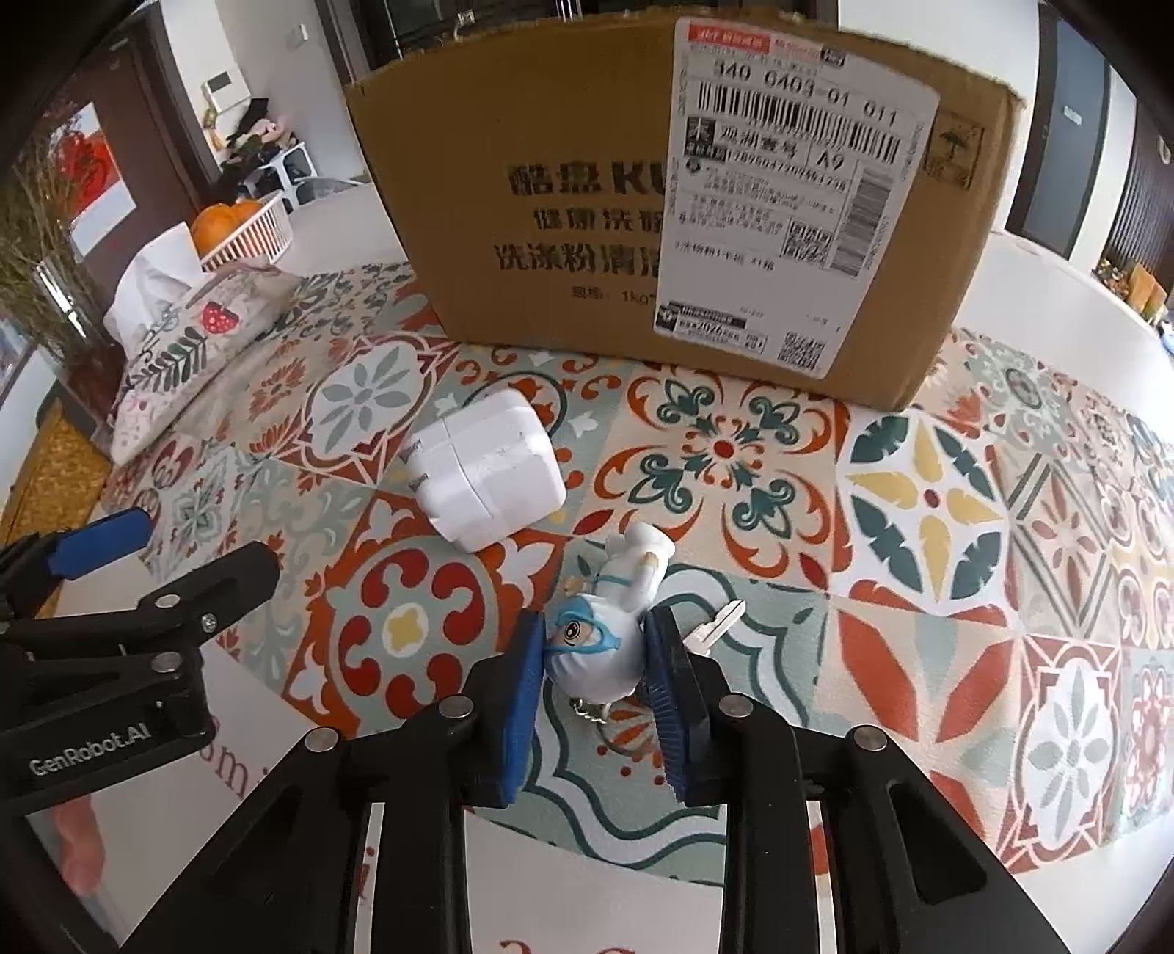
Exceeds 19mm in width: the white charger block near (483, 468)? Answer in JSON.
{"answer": true}
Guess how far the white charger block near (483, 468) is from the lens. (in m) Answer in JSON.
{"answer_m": 0.127}
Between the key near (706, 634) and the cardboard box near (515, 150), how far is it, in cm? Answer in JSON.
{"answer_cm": 17.3}
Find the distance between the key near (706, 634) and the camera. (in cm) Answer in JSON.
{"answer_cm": 13.4}
